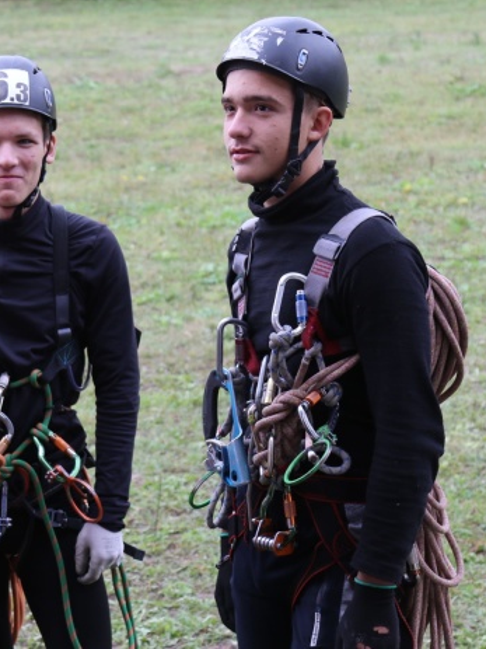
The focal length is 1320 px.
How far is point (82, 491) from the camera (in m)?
3.650
